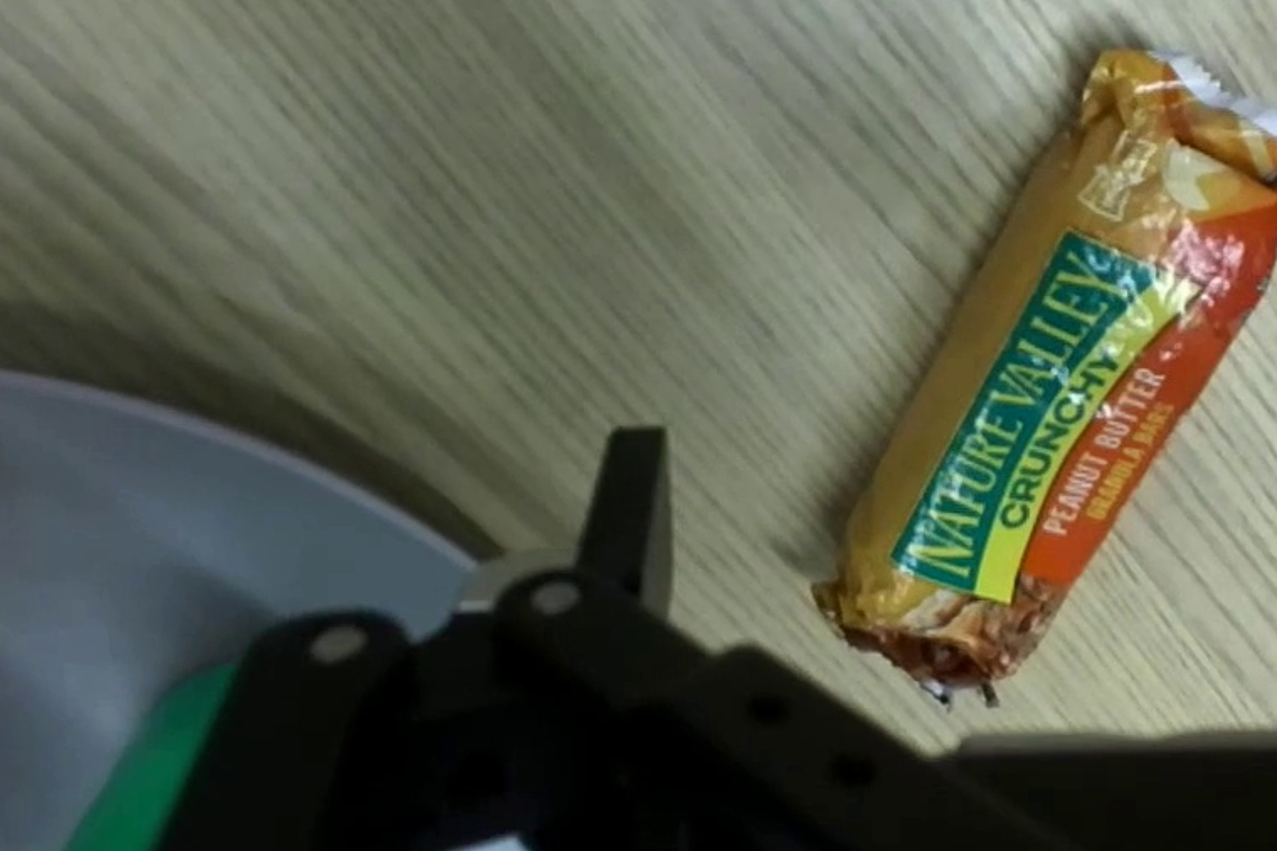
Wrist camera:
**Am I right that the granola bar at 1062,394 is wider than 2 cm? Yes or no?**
yes

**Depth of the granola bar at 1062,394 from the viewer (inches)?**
That's 8.1 in.

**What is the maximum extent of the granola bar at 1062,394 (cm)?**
About 11.5 cm, I think.

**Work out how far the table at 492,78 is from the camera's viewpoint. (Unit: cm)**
Close to 19.5 cm.

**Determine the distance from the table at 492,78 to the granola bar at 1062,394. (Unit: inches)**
About 4.2 in apart.

